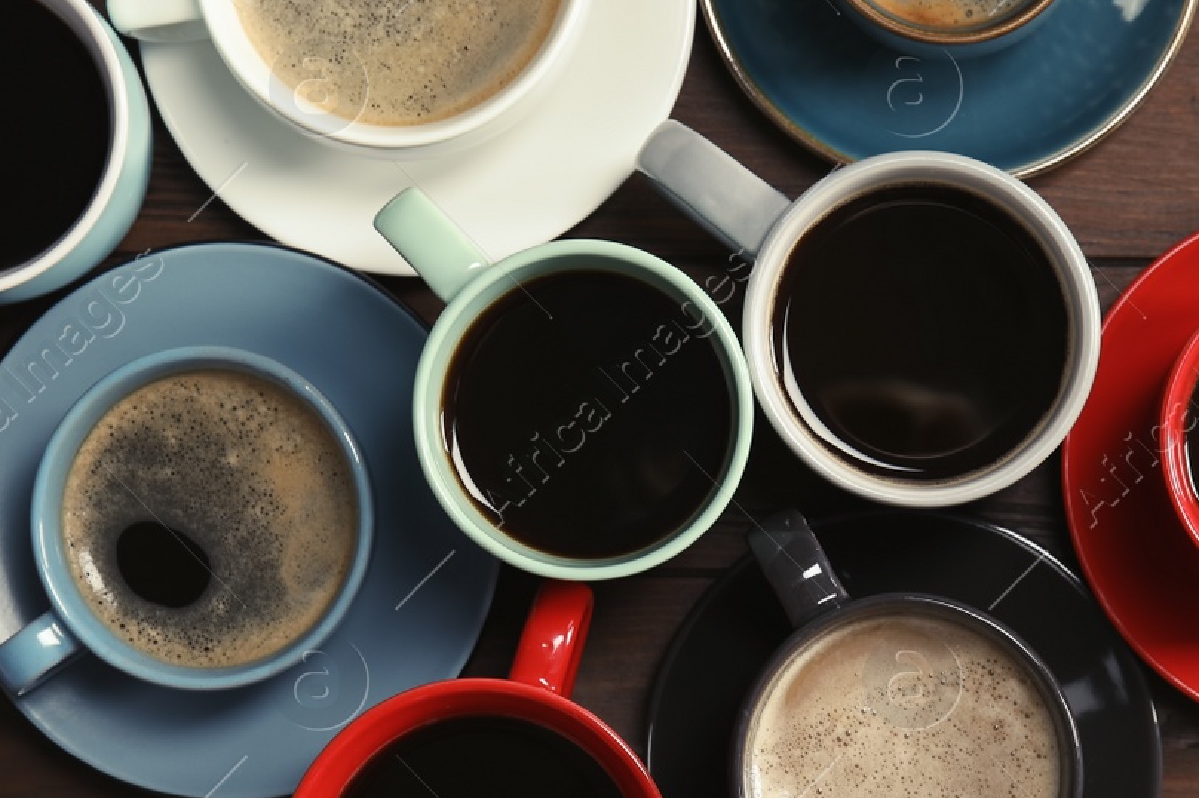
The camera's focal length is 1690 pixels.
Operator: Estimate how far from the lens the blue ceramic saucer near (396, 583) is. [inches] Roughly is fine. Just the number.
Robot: 18
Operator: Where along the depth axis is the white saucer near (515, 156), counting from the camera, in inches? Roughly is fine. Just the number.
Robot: 18
